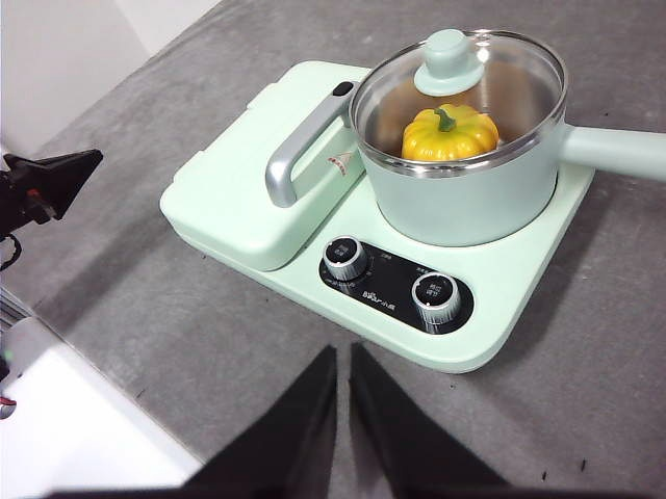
the lid at (458, 84) distance to camera: 32.7cm.
camera range to the spot at (554, 338): 36.5cm.
distance between the lid at (458, 84) and the yellow-orange pumpkin at (450, 134): 4.6cm.
nearer item, the steamer at (468, 191) vs the spot at (384, 101): The steamer at (468, 191).
direct distance the steamer at (468, 191)–the spot at (542, 456): 18.7cm.
